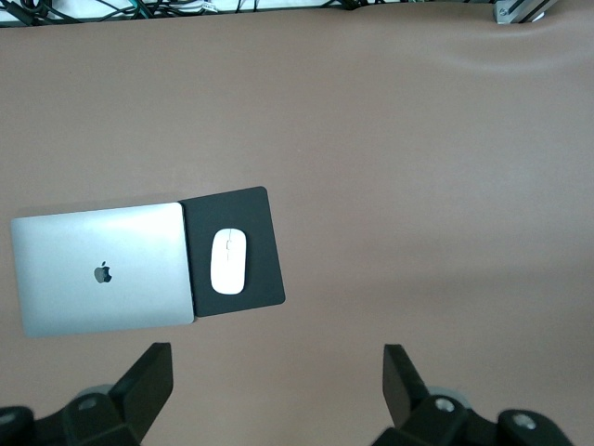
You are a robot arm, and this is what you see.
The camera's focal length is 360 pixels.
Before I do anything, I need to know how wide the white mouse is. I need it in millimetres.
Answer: Something like 59 millimetres.
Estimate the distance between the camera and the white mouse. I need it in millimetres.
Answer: It's 614 millimetres away.
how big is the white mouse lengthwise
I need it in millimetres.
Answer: It measures roughly 112 millimetres.
